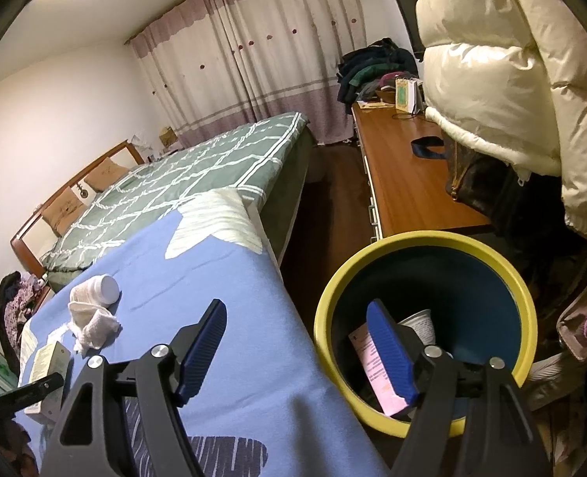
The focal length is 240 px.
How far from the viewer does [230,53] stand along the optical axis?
2.11 m

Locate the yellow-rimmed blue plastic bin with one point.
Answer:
[423,331]

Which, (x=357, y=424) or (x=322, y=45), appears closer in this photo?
(x=357, y=424)

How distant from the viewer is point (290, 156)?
1304 millimetres

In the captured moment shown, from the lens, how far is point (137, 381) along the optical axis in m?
0.05

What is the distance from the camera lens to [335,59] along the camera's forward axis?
6.807ft

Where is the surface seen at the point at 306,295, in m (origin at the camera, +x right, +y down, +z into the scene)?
(0.070, 0.297, 1.227)

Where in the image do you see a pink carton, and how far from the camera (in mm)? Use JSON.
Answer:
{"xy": [371, 364], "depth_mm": 228}

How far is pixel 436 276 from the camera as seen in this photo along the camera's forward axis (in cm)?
27.3

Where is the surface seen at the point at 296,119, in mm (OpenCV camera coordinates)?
(17, -893, 1651)

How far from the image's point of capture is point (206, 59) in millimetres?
2167

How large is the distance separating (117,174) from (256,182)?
2129mm

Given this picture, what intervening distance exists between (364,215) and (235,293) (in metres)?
1.51

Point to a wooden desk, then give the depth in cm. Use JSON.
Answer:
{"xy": [408, 183], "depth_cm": 58.5}

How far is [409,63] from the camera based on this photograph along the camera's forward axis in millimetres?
1400

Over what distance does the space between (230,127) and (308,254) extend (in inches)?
83.92

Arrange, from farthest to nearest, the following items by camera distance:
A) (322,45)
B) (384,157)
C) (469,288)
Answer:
(322,45) > (384,157) > (469,288)

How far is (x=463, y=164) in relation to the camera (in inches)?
16.24

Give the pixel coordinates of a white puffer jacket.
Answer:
(505, 85)

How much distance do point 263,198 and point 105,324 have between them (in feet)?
2.35

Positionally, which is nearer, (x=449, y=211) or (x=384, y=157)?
(x=449, y=211)
